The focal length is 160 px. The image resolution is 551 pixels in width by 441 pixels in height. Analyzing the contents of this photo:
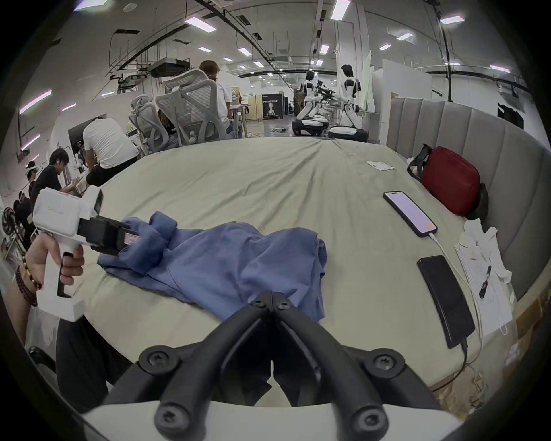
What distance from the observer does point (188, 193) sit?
1.356 ft

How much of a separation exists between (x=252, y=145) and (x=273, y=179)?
0.479 m

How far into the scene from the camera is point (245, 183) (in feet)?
1.429

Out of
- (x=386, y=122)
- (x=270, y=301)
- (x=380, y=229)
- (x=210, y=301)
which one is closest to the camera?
(x=270, y=301)

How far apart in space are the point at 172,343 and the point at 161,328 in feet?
0.089

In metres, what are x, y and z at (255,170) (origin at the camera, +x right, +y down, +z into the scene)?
(-0.065, -0.163, 0.508)

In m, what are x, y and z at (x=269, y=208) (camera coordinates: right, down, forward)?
(-0.012, -0.025, 0.337)

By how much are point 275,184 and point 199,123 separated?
1.083 meters

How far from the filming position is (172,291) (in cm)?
17.9

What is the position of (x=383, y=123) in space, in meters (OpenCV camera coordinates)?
(1.889, -1.704, 2.119)

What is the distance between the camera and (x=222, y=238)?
8.38 inches

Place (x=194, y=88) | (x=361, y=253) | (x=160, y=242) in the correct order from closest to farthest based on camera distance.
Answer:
(x=160, y=242)
(x=361, y=253)
(x=194, y=88)

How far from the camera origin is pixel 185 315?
16.5 centimetres

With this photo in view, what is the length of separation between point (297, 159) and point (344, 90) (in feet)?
8.508

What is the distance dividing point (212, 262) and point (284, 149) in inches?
25.55

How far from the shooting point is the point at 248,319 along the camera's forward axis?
0.071 meters

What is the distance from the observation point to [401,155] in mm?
686

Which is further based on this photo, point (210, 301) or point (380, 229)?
point (380, 229)

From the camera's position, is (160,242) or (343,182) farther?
(343,182)

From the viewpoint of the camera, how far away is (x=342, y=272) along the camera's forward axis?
0.212 metres

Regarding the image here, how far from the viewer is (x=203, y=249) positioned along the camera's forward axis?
0.661ft

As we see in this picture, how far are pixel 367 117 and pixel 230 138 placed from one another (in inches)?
115.28
